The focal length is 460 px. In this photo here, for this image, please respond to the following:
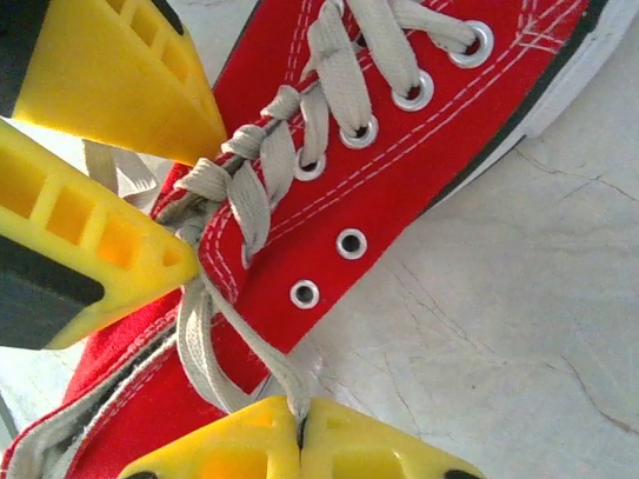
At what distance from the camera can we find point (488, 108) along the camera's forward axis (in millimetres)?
109

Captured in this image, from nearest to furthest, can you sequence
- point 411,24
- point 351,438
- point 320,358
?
point 351,438
point 411,24
point 320,358

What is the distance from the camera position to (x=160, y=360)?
0.421 feet

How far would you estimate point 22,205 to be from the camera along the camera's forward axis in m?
0.083

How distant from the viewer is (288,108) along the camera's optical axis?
0.114 metres

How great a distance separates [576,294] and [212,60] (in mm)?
150

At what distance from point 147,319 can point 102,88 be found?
2.62 inches

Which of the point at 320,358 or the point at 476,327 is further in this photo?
the point at 320,358

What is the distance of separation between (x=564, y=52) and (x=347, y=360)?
110 millimetres

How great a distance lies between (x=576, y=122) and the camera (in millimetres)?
134

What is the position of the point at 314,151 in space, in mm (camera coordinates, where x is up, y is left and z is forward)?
(22, 1, 114)

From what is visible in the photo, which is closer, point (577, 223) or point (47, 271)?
point (47, 271)

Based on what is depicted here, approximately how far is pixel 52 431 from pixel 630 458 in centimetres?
16.4

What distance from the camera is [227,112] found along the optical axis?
0.142m

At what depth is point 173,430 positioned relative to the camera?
0.134m

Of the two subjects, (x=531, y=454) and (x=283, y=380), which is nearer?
(x=283, y=380)

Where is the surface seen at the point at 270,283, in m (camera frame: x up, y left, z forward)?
(-0.012, 0.013, 0.124)

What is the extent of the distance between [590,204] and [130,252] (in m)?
0.122

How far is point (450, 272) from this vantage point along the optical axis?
0.485 ft

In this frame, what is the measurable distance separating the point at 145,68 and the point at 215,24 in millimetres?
74

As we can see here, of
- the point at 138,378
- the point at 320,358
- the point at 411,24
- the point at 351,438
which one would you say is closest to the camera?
the point at 351,438

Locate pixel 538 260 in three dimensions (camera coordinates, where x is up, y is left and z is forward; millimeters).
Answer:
(-6, -64, 138)

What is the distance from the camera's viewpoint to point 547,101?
0.112 metres
